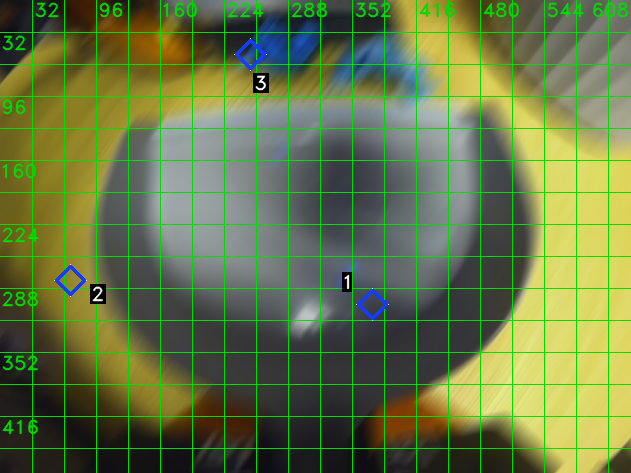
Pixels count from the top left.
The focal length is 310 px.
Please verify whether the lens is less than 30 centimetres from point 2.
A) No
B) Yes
B) Yes
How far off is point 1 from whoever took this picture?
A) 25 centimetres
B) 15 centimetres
B) 15 centimetres
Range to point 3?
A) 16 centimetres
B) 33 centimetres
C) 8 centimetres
A) 16 centimetres
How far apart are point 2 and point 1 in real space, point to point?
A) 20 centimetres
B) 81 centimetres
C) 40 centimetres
A) 20 centimetres
